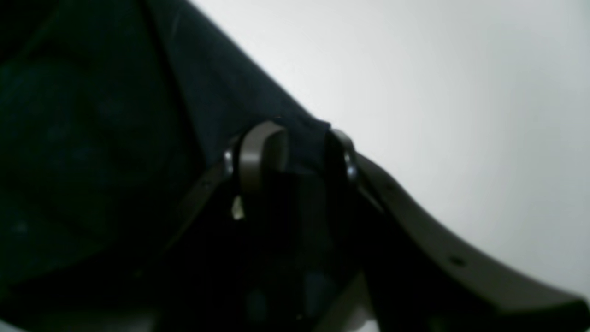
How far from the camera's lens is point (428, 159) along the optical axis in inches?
5.57

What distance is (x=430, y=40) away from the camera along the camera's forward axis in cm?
13.7

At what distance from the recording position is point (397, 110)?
138 millimetres

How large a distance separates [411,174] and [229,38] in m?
0.12

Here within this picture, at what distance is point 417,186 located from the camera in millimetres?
143

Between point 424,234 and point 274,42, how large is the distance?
0.11 m

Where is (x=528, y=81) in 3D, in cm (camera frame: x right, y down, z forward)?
(13.4, -4.9, 14.4)

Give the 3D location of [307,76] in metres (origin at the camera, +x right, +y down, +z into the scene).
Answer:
(0.006, -0.047, 0.131)

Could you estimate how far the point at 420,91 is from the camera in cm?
13.8

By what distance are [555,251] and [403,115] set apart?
133mm

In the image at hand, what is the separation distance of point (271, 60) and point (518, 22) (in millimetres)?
142

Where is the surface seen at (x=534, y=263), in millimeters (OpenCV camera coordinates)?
(149, 61, 155)

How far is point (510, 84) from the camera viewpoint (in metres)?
0.14

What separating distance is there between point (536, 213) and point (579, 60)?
0.310 ft

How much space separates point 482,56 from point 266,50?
0.394 feet

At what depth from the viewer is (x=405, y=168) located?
0.14m

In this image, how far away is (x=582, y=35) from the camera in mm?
146

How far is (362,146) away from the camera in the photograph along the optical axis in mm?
137
